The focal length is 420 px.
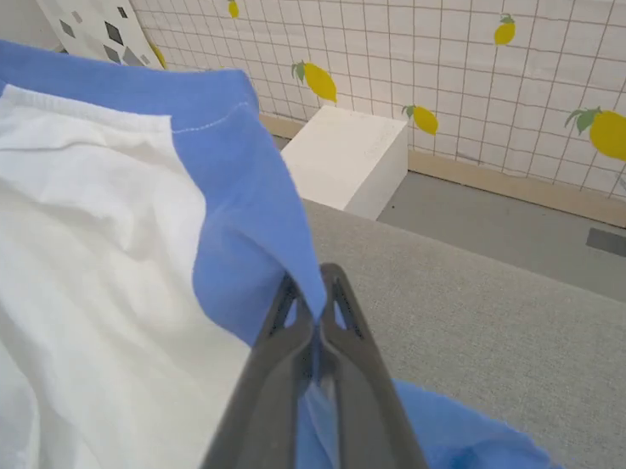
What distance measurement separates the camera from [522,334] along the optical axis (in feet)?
1.157

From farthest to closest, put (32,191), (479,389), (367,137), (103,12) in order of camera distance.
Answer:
(103,12), (367,137), (479,389), (32,191)

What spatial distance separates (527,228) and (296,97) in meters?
0.604

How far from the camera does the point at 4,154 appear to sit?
0.607ft

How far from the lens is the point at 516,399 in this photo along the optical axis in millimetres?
317

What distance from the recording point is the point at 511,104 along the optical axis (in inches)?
29.78

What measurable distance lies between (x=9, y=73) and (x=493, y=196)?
90.1cm

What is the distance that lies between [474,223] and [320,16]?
52.5 centimetres

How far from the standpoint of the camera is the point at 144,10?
1094 mm

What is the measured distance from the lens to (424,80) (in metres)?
0.815

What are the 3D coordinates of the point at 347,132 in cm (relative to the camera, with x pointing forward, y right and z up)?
(92.9, 7.8, 22.6)

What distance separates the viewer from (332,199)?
80.2 centimetres

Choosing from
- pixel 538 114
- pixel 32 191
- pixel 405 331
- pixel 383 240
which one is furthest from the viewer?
pixel 538 114

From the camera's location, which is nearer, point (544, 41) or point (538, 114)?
point (544, 41)

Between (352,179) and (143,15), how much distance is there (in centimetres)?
78.0

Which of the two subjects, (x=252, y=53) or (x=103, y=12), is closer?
(x=252, y=53)

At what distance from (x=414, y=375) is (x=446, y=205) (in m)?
0.653

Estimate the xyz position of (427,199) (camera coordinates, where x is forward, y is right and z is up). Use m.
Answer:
(0.946, 0.257, 0.078)

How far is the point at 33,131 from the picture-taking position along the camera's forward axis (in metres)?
0.183

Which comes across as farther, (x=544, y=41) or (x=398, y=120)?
(x=398, y=120)

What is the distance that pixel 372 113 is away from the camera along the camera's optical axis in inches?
37.07

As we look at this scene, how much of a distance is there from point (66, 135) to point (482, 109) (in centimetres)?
77.3

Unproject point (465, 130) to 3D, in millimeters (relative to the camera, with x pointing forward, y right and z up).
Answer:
(847, 306, 210)
